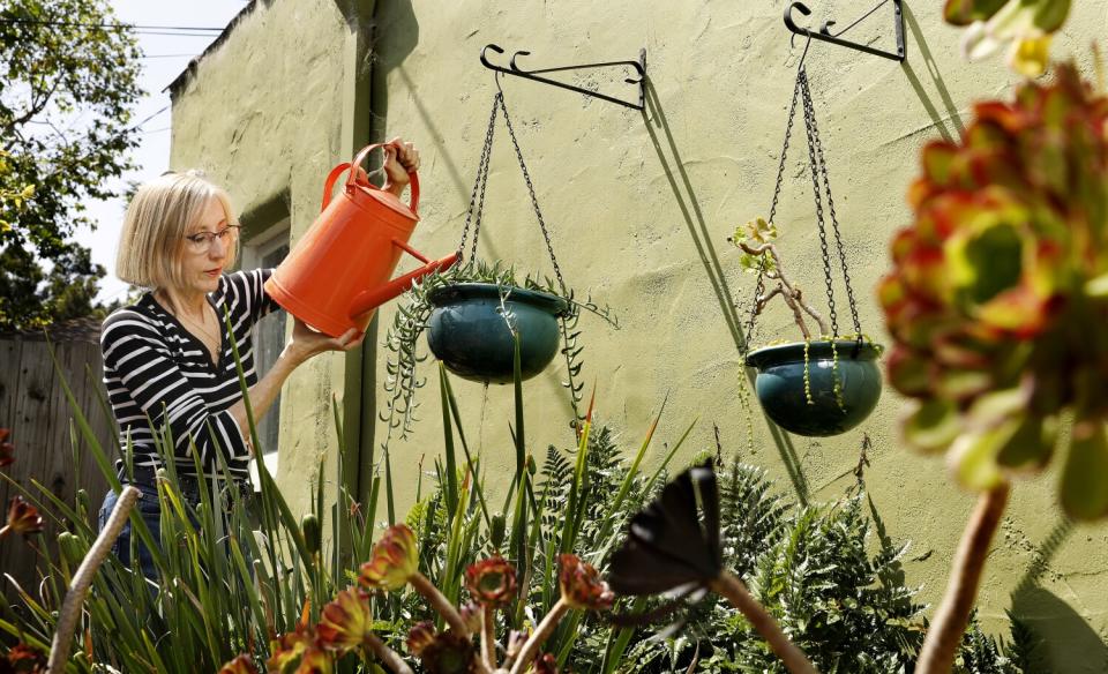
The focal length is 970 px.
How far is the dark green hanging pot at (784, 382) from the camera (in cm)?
163.6
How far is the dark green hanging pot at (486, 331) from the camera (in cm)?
190.9
